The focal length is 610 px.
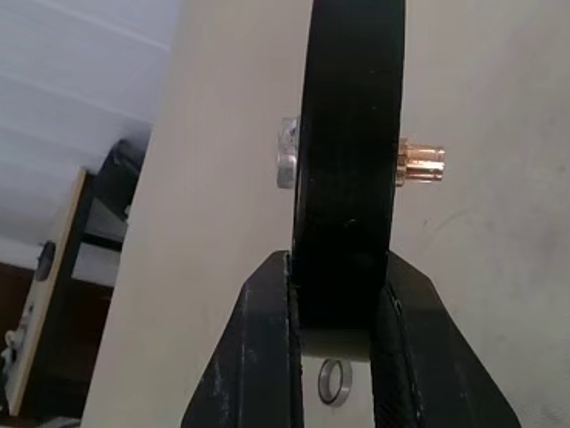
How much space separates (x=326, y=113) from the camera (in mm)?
82

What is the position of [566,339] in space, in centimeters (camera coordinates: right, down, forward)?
(6.5, 2.9, 14.3)

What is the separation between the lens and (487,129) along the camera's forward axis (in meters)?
0.188

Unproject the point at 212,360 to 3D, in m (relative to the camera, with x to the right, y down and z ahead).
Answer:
(-0.009, 0.018, 0.076)

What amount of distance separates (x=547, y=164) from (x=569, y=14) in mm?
45

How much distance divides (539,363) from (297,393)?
0.099 meters

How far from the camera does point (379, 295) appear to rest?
8.7 cm

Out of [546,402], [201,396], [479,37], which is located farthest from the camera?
[479,37]

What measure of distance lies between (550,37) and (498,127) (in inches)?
1.15

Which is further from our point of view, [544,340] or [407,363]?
[544,340]

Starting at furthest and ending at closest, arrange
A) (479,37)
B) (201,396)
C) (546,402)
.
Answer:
(479,37) → (546,402) → (201,396)

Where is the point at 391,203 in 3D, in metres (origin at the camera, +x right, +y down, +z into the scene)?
(0.014, -0.002, 0.083)

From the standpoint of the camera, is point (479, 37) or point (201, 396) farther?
point (479, 37)

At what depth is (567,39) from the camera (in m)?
0.168

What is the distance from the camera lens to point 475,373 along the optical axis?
0.075m

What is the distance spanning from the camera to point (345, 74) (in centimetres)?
8.3

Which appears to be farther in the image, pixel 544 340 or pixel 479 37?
pixel 479 37

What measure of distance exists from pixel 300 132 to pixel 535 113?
0.370ft

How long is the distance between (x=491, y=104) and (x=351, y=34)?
0.390 feet

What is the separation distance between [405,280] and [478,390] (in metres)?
0.019

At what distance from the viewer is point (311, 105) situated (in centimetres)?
8.3

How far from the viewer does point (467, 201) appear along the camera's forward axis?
188 mm

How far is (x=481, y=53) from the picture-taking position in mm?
200
